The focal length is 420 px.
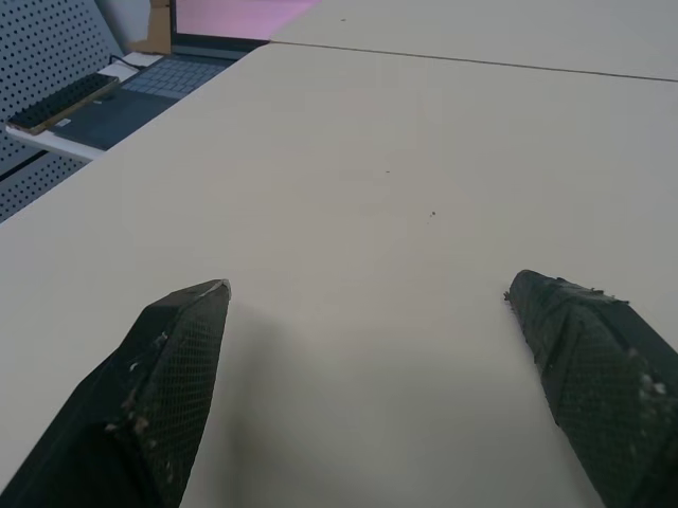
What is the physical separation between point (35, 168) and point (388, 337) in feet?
3.469

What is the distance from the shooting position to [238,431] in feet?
0.289

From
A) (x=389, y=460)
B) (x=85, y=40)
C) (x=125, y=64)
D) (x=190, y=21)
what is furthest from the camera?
(x=85, y=40)

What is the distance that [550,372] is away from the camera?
0.270 ft

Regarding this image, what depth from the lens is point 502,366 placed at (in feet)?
0.315

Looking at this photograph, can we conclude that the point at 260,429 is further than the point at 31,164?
No

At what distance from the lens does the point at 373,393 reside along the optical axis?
9.3 centimetres

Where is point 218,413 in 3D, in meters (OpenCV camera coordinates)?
(-0.026, 0.034, 0.091)

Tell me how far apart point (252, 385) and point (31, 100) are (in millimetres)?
1043

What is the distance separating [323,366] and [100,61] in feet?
3.657

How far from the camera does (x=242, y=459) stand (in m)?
0.084

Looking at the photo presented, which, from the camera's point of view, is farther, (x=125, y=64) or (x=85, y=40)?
(x=85, y=40)

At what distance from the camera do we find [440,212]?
133mm

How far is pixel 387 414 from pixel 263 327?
0.038m

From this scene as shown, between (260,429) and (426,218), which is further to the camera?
(426,218)

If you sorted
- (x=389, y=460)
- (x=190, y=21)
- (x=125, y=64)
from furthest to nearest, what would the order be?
(x=125, y=64) > (x=190, y=21) > (x=389, y=460)

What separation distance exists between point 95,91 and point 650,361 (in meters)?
0.899

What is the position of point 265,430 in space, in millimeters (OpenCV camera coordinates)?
(-15, 37, 88)

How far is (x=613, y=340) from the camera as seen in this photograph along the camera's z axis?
65 millimetres

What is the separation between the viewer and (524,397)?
0.091m

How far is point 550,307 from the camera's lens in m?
0.083

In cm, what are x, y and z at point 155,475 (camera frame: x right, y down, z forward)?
(-2.7, 3.3, 6.2)

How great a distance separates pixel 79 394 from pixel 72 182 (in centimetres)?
13.8
